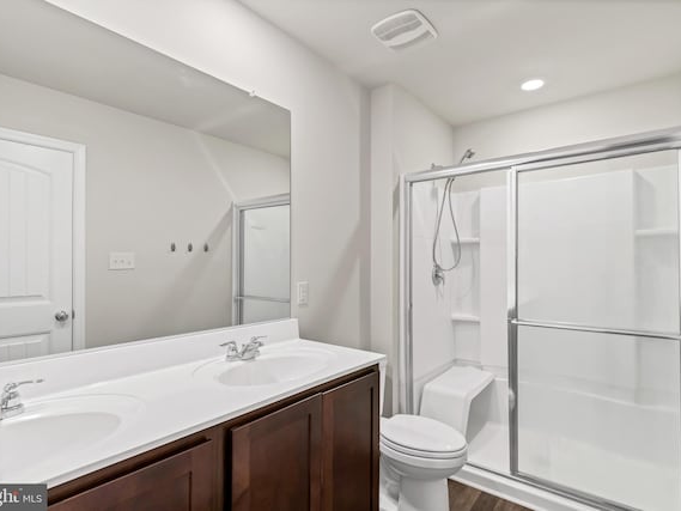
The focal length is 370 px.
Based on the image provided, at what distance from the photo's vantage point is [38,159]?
1.16 metres

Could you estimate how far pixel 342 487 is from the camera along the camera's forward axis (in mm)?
1367

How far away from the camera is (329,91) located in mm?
2168

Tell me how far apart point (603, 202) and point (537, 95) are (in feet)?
3.45

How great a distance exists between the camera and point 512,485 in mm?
2043

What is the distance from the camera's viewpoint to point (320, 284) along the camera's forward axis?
2079mm

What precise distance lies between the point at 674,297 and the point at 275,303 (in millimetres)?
1868

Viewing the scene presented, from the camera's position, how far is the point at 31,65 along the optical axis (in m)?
1.15

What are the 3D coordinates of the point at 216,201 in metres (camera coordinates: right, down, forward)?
(-0.54, -0.23, 1.64)

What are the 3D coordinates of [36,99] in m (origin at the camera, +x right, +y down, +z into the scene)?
(-0.93, -0.47, 1.16)

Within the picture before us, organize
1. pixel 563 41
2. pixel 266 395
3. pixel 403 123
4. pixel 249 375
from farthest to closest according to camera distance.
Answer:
pixel 403 123, pixel 563 41, pixel 249 375, pixel 266 395

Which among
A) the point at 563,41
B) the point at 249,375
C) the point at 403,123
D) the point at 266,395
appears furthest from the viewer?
the point at 403,123

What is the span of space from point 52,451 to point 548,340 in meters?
2.20

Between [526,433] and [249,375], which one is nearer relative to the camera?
[249,375]

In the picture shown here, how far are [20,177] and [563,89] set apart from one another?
2.94 m

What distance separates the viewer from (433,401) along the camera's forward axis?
2.38m

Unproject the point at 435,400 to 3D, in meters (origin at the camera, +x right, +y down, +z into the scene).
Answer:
(0.61, 0.93, 2.38)

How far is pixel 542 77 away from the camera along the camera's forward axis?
7.68 ft

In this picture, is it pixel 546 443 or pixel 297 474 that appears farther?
pixel 546 443

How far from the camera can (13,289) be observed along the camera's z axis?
1.12m

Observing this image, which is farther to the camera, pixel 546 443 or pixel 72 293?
pixel 546 443

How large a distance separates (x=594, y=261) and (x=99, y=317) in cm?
230

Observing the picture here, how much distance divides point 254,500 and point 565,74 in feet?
9.00
